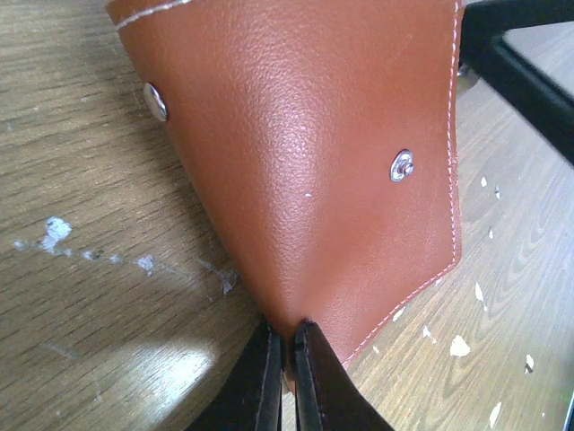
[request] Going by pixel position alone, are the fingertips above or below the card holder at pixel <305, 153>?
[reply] below
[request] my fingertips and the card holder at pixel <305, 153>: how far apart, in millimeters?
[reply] 53
